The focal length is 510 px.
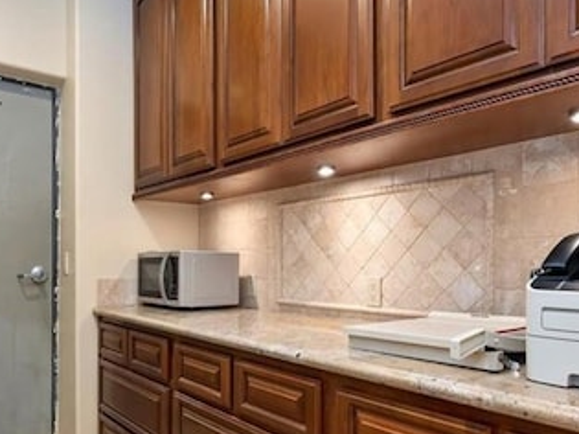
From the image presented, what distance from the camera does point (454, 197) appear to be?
1.74 m

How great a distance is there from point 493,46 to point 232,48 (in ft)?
3.71

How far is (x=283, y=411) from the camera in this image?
136 cm

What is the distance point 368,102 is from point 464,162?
440 mm

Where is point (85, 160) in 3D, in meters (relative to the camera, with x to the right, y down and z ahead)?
(-1.08, -0.28, 2.67)

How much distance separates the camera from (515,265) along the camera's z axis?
156 cm

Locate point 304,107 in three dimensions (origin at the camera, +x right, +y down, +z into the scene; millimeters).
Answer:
(44, -352, 1727)

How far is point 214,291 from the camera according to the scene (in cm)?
247

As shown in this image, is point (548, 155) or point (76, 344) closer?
point (548, 155)

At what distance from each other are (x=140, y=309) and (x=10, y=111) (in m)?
1.29

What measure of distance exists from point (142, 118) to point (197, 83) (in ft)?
1.97

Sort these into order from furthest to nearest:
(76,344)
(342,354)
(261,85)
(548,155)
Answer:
(76,344), (261,85), (548,155), (342,354)

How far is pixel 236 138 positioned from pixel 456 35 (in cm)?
96

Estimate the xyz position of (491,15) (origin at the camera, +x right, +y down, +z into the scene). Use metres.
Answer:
(0.46, -0.46, 1.25)

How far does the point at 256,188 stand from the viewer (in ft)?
8.16

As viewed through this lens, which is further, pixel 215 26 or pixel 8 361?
pixel 8 361

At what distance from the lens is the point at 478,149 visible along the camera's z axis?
1.70 m

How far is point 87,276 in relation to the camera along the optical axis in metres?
2.61

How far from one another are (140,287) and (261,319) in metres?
0.89

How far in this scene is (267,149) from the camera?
190 centimetres

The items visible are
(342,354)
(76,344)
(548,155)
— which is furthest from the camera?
(76,344)

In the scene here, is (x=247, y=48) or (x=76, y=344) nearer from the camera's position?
(x=247, y=48)

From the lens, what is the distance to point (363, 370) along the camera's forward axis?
1130 millimetres
